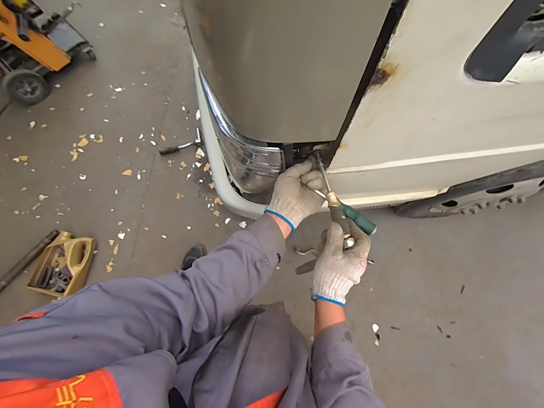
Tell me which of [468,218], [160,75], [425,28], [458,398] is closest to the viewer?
[425,28]

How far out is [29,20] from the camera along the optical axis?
4.255ft

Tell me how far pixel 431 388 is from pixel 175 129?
186.6cm

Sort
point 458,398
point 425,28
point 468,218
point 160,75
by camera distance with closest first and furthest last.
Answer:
point 425,28 → point 458,398 → point 468,218 → point 160,75

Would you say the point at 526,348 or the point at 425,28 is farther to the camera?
the point at 526,348

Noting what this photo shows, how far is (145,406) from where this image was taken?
0.191m

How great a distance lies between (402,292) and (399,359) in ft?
1.010

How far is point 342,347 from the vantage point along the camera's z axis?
37.9cm

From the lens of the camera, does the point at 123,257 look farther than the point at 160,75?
No

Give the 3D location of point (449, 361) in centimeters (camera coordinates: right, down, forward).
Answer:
(84.7, 75.5, 125.4)

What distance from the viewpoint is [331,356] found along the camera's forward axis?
37.8 cm

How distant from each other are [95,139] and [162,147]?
38.6 centimetres

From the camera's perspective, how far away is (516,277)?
135.0 centimetres

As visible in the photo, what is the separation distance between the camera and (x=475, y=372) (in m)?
1.230

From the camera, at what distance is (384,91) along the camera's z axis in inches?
11.52

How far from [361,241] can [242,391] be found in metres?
0.271

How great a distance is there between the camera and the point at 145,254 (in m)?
1.342

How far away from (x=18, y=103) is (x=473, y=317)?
2712mm

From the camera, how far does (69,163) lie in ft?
4.759

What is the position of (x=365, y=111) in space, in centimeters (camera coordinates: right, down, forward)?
(11.6, -11.5, 32.3)

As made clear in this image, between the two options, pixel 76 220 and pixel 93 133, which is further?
pixel 93 133

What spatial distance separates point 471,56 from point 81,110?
1905 millimetres

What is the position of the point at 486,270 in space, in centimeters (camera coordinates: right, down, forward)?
(112.1, 34.9, 136.6)
